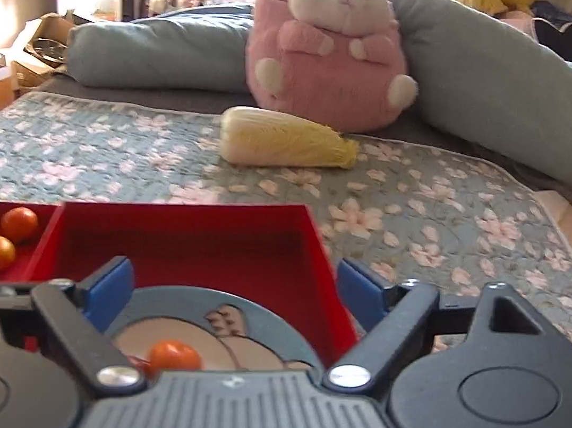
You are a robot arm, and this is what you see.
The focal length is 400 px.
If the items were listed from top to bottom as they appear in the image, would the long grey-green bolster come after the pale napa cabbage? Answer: No.
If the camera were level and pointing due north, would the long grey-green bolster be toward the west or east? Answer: East.
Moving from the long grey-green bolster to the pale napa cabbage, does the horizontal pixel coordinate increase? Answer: No.
